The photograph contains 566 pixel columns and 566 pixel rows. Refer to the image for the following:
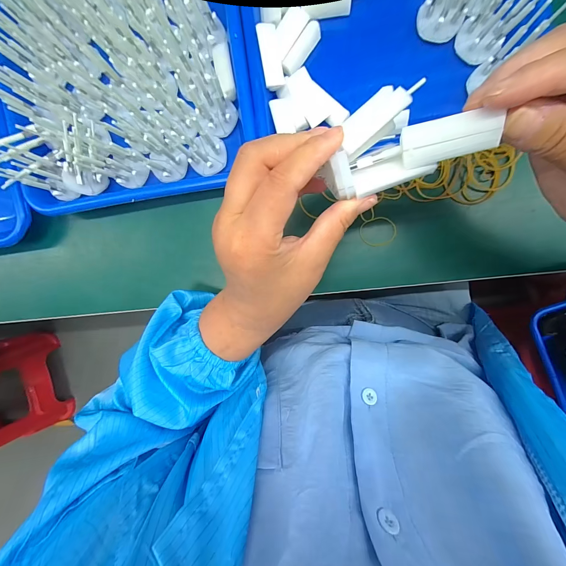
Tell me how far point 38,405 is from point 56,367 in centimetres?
14.7

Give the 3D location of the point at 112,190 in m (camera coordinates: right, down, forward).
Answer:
(-0.179, -0.097, 0.290)

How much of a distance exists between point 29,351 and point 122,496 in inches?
52.91

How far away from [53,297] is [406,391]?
15.26 inches

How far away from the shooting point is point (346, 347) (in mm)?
238

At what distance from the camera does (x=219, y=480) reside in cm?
17.0

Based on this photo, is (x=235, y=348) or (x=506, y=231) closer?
(x=235, y=348)

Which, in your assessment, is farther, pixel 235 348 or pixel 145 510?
pixel 235 348

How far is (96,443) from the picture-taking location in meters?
0.225

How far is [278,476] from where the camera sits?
0.172 metres

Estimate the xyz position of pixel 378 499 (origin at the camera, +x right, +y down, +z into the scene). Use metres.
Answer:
(0.058, 0.131, 0.167)

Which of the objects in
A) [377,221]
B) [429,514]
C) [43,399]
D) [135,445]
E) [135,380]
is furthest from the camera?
[43,399]

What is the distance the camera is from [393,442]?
198mm

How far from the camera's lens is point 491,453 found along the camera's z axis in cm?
16.8

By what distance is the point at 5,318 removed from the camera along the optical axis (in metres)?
0.333

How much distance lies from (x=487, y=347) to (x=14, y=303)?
21.42 inches

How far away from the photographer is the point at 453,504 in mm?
164

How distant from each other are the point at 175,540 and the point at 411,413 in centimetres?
16.9

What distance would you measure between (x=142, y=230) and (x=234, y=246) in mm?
210

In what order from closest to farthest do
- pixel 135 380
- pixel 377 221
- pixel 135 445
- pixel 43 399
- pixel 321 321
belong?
1. pixel 135 445
2. pixel 135 380
3. pixel 377 221
4. pixel 321 321
5. pixel 43 399

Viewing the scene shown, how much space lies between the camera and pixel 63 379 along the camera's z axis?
3.823ft

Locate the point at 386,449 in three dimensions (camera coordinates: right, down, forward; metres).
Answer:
(0.072, 0.117, 0.193)

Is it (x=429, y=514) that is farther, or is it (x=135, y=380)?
(x=135, y=380)
